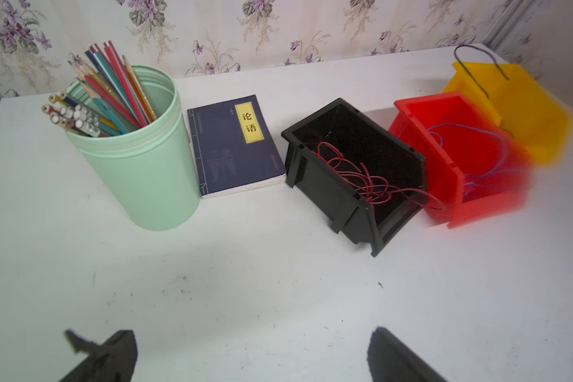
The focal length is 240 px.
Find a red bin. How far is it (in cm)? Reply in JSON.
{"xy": [479, 168], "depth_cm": 36.2}
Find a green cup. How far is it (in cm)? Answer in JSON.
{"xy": [142, 162], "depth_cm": 22.6}
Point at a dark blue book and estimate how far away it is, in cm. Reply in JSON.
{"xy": [236, 155], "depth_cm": 38.7}
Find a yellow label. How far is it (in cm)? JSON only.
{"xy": [243, 110], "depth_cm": 44.0}
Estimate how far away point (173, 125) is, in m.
0.23
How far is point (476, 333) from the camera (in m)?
0.28
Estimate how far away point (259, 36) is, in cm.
52.0
